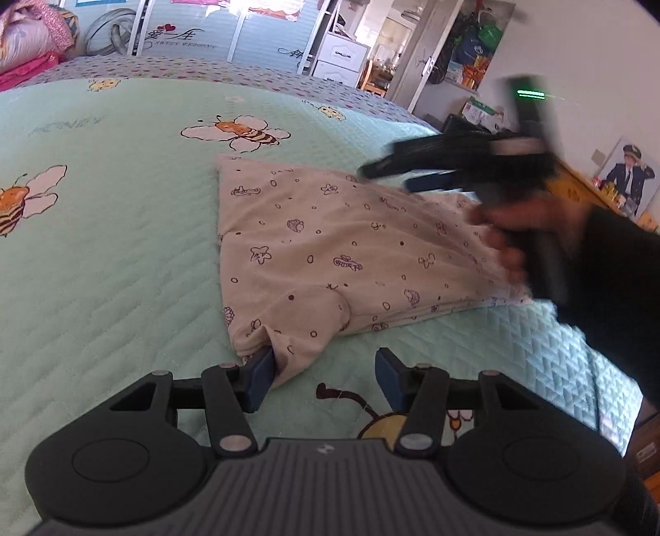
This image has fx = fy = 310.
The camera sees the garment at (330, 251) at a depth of 8 inches.
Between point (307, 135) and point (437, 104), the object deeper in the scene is point (437, 104).
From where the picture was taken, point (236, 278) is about 7 inches away.
